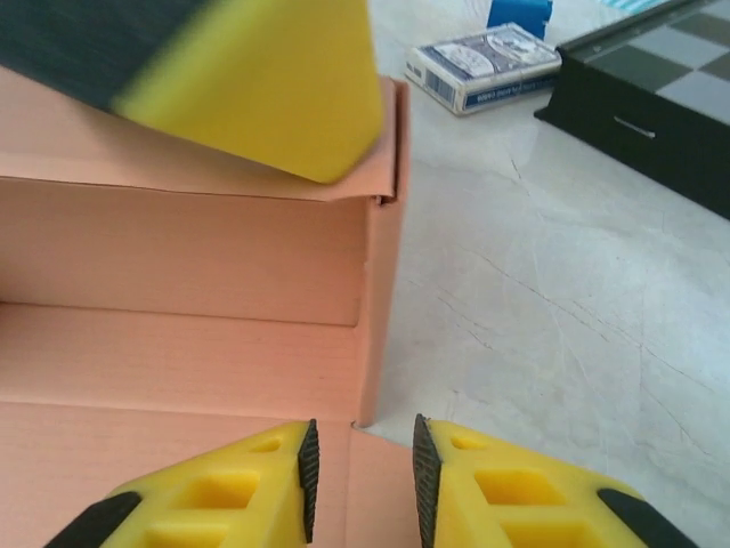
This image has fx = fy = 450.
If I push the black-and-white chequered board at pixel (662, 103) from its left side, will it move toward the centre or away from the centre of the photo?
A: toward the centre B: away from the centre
B
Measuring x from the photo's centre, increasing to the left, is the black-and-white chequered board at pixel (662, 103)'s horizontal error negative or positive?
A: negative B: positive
A
